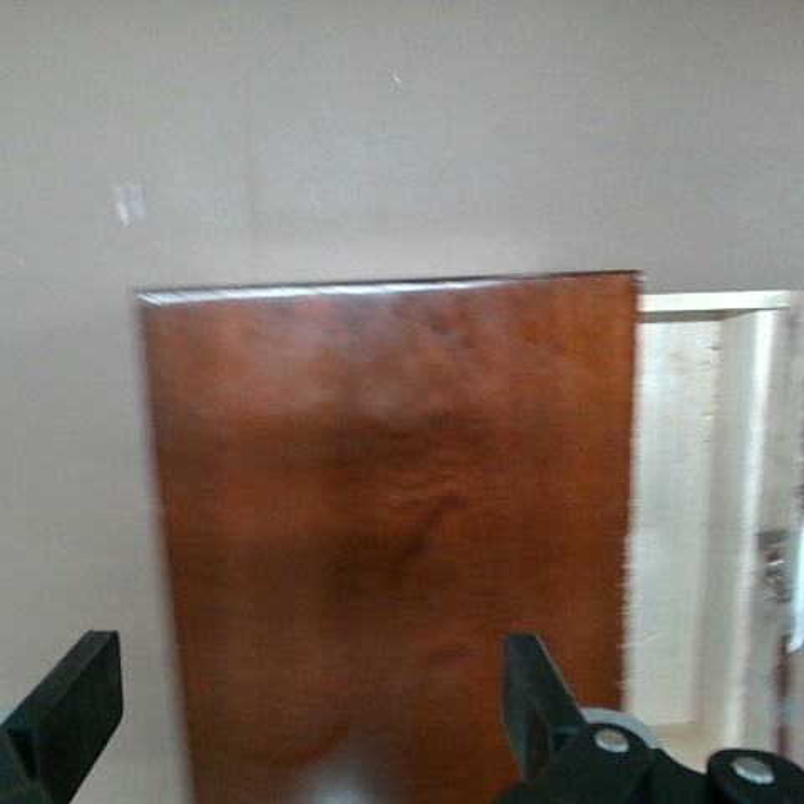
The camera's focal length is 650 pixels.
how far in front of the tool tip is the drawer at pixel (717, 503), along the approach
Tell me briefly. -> Estimated 27.8 cm.
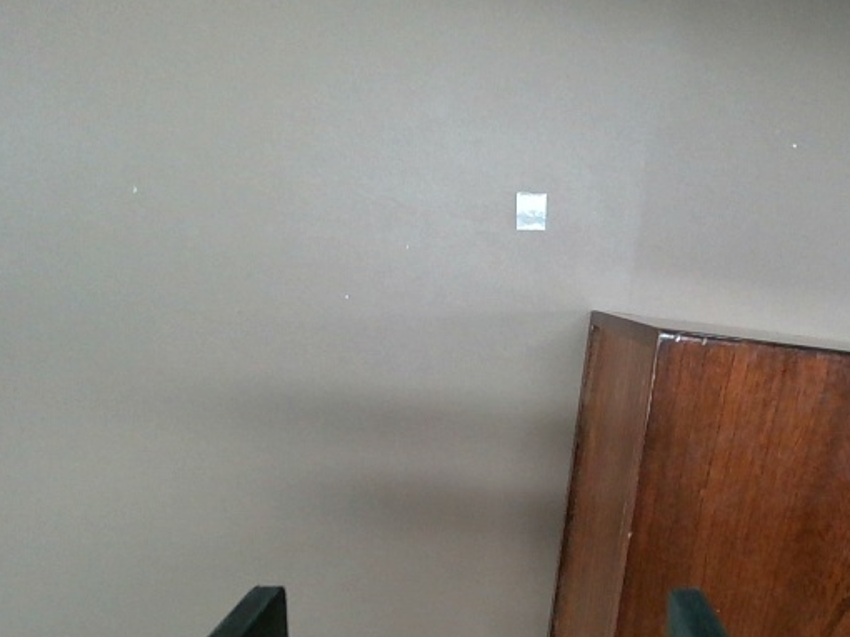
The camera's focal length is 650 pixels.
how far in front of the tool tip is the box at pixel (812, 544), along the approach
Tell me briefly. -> Estimated 19.2 cm.
